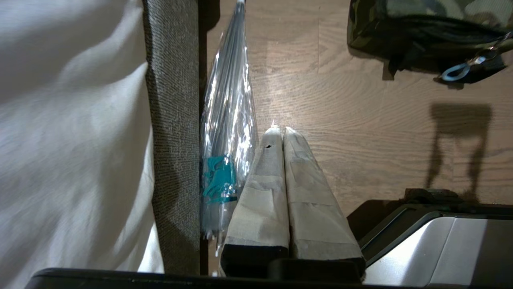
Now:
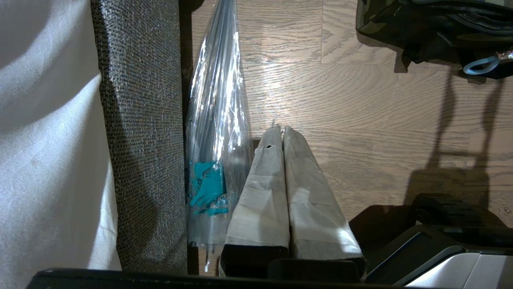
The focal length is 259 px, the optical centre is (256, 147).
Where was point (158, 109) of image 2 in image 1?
[182, 101]
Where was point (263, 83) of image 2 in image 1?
[268, 90]
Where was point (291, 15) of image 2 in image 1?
[291, 33]
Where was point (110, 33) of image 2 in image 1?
[153, 34]
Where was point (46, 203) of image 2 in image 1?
[118, 136]
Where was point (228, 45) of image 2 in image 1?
[237, 57]
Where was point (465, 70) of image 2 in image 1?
[443, 77]
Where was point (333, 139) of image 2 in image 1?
[330, 139]
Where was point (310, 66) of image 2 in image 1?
[308, 75]
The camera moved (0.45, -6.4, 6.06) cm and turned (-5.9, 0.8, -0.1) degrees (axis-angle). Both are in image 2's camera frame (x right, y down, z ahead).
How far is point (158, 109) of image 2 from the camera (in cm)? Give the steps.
In image 1: (182, 101)
Lens distortion: small
With the camera's turn undone = (182, 101) rotated by (5.9, -0.8, 0.1) degrees = (176, 72)
Shift in y = 72 - 109 = -37 px
Pixels from centre = 72 - 147 = -75 px
Depth = (focal length · move down - pixels from centre · move ahead) / shift = (259 · (-6.4) - (-75) · 6.06) / (-37) = (-1657.6 - (-454.5)) / (-37) = -1203.1 / (-37) = 32.5 cm
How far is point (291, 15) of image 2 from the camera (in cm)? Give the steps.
In image 1: (291, 33)
Lens distortion: small
With the camera's turn undone = (291, 33) rotated by (5.9, -0.8, 0.1) degrees = (289, 0)
Shift in y = 0 - 15 = -15 px
Pixels from centre = 0 - 147 = -147 px
Depth = (focal length · move down - pixels from centre · move ahead) / shift = (259 · (-6.4) - (-147) · 6.06) / (-15) = (-1657.6 - (-890.82)) / (-15) = -766.78 / (-15) = 51.1 cm
